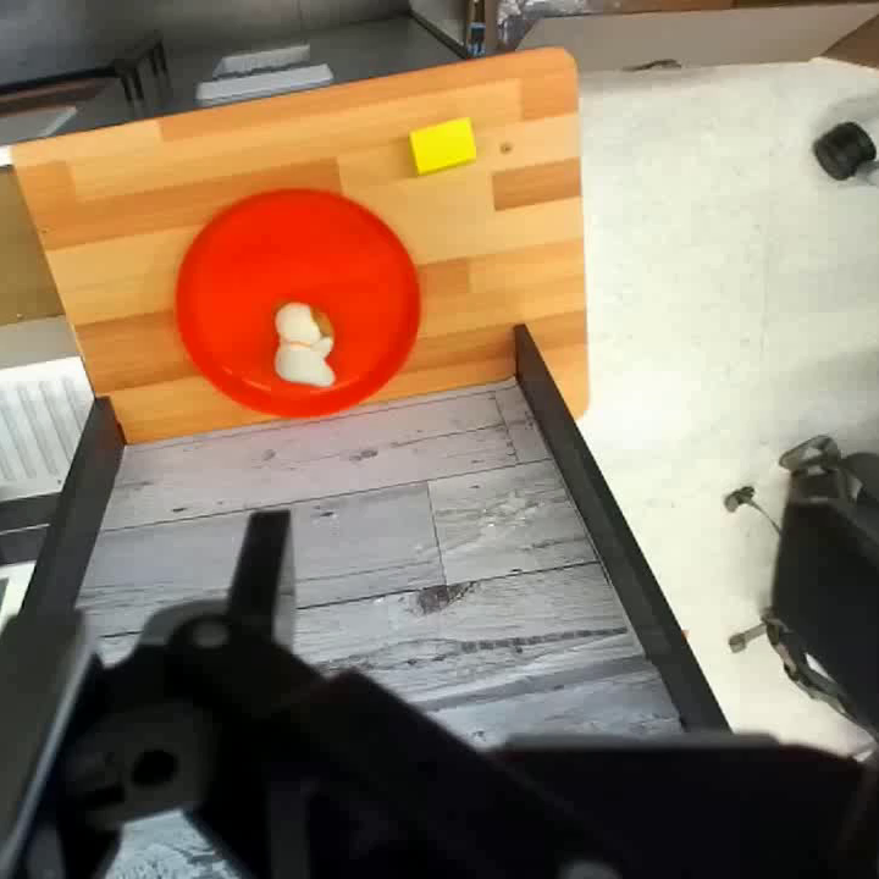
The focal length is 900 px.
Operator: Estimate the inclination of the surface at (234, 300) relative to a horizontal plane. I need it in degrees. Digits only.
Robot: 2
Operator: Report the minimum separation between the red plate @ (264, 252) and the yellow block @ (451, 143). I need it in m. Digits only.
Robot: 0.045
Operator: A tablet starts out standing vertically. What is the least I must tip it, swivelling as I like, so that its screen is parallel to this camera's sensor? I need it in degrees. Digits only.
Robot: 59
